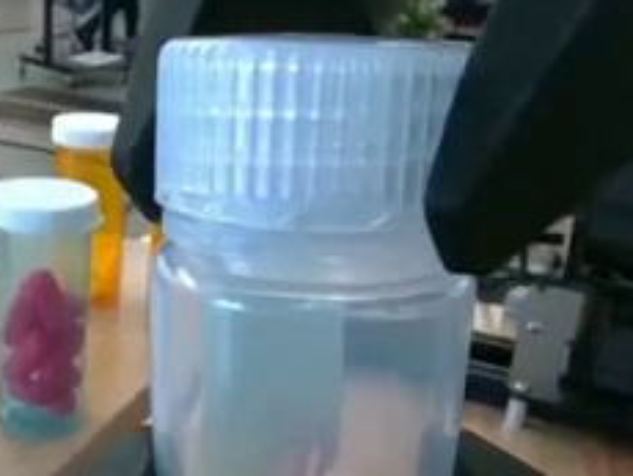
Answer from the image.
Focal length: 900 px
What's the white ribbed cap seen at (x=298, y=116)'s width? ~17 millimeters
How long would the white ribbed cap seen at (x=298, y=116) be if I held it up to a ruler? ~28 millimeters
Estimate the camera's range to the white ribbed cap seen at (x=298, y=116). ~80 millimeters
